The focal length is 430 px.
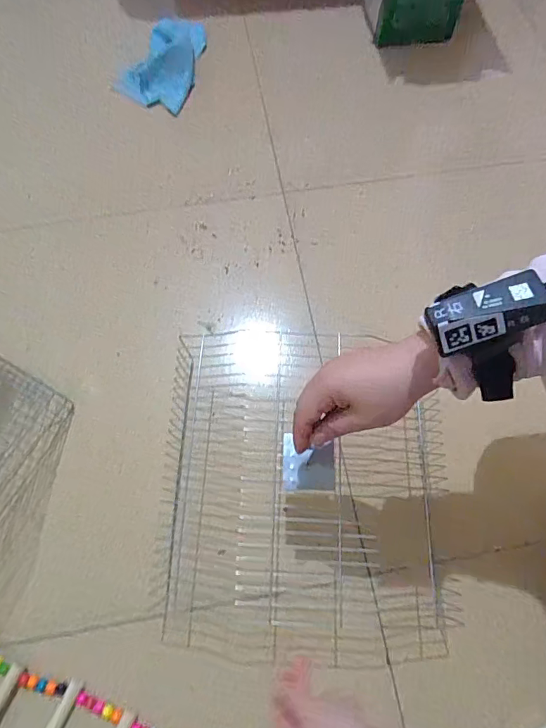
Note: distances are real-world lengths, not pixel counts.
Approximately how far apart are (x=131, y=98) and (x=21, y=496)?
70.0cm

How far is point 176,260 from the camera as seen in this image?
68.2 cm

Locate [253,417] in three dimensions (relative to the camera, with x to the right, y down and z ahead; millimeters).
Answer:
(-27, 74, 595)

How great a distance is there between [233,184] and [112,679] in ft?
2.327

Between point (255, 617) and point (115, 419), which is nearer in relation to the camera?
point (255, 617)

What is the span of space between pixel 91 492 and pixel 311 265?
1.498 feet

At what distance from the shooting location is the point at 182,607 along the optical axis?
0.502m

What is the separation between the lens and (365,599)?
0.515m

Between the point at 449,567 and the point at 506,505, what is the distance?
11.0 centimetres

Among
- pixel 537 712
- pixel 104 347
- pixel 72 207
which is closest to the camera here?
pixel 537 712

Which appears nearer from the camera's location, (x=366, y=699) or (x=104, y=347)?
(x=366, y=699)

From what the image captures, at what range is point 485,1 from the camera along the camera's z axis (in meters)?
0.876

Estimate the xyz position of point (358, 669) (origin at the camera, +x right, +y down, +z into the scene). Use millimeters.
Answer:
(96, 343, 483)

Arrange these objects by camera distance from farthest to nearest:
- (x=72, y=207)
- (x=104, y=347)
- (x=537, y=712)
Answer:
(x=72, y=207) → (x=104, y=347) → (x=537, y=712)

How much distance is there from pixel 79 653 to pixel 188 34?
1023 millimetres

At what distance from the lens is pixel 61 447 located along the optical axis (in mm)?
570

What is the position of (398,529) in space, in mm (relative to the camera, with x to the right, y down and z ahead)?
(159, 209, 543)

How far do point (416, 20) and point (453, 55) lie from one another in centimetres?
49.2

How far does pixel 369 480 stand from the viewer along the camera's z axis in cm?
56.5

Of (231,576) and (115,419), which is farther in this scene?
(115,419)

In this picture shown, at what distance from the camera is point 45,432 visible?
576 mm

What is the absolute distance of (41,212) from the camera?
2.359ft

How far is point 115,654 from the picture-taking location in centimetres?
48.4
